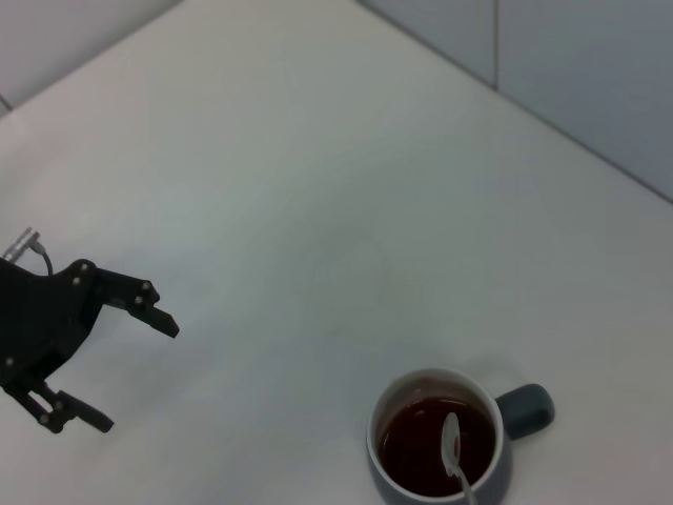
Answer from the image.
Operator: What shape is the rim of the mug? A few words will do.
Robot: Round, like a circle
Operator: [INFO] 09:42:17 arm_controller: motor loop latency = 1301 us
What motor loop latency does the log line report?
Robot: The log reports a motor loop latency of 1301 us.
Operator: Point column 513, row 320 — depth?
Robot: 49.0 centimeters
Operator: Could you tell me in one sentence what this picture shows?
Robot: A black robot gripper reaches in from the left over a pale, plain surface, with a mug of dark liquid and a spoon in it near the bottom.
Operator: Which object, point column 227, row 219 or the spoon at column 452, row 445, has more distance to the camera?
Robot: point column 227, row 219
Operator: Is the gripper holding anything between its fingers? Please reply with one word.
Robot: No
